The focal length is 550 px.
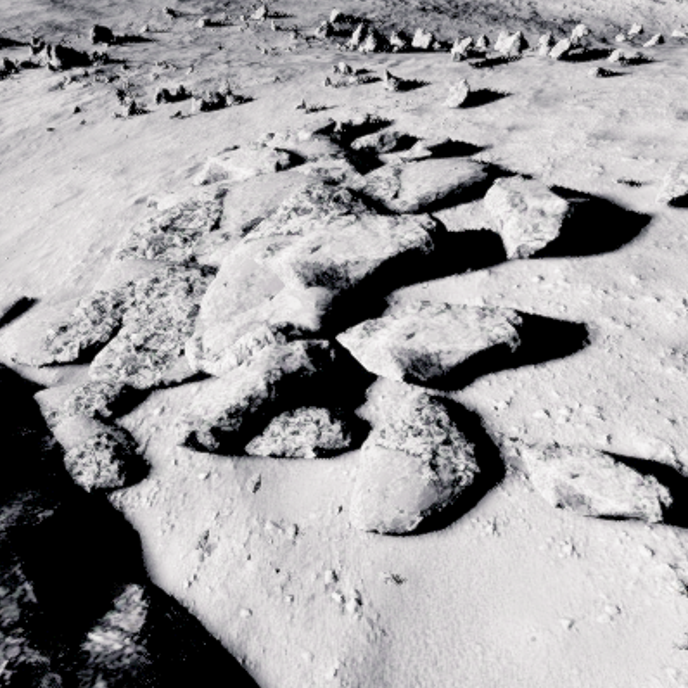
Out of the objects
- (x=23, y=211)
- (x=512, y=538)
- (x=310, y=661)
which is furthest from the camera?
(x=23, y=211)

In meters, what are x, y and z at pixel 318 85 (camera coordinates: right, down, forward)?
(-0.71, -6.70, 14.25)

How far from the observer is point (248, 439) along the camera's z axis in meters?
4.00

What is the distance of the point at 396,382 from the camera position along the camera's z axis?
4.32 m

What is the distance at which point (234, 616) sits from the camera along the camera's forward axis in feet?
10.2

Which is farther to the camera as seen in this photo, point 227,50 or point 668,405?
point 227,50

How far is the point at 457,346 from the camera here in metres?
4.07

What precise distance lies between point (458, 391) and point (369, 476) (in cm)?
102

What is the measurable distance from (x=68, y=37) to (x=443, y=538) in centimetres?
5258

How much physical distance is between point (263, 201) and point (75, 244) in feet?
11.1

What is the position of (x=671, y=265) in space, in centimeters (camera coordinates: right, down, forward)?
(259, -64, 483)

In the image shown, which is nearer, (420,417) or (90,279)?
(420,417)

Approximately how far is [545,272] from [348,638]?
137 inches

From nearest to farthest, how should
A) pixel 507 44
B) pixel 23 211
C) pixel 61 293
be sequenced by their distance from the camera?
pixel 61 293 → pixel 23 211 → pixel 507 44

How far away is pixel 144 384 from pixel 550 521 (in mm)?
3416

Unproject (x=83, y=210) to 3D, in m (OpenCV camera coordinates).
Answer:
(-4.68, -2.41, 9.35)

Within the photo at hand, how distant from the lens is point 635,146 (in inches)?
277

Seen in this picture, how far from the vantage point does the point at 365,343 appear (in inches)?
170

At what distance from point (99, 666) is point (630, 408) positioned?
3349 mm

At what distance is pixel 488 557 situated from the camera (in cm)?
311

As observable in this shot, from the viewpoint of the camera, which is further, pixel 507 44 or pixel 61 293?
pixel 507 44

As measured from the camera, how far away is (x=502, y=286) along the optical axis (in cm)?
501

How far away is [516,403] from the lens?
391 centimetres
